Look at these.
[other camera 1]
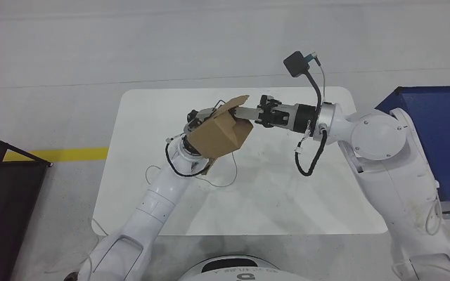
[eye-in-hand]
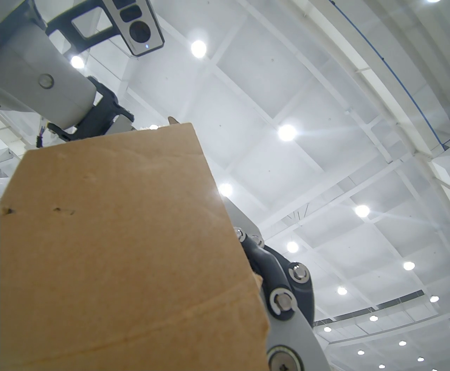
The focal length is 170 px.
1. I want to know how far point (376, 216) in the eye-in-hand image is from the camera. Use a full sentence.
The distance between the camera and point (376, 216) in the eye-in-hand image comes out to 14.0ft.
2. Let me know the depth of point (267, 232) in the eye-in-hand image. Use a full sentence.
Measured from the camera, point (267, 232) in the eye-in-hand image is 19.5ft away.
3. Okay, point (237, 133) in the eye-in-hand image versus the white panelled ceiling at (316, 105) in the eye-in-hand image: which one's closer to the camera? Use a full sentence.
Comparing point (237, 133) in the eye-in-hand image and the white panelled ceiling at (316, 105) in the eye-in-hand image, the smaller distance from the camera belongs to the white panelled ceiling at (316, 105) in the eye-in-hand image.
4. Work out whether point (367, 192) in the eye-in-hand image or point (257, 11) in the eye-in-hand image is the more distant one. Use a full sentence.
When point (367, 192) in the eye-in-hand image and point (257, 11) in the eye-in-hand image are compared by camera distance, the farther is point (367, 192) in the eye-in-hand image.
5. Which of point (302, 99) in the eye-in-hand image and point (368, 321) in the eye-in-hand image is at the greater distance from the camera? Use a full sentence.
When point (302, 99) in the eye-in-hand image and point (368, 321) in the eye-in-hand image are compared by camera distance, the farther is point (368, 321) in the eye-in-hand image.
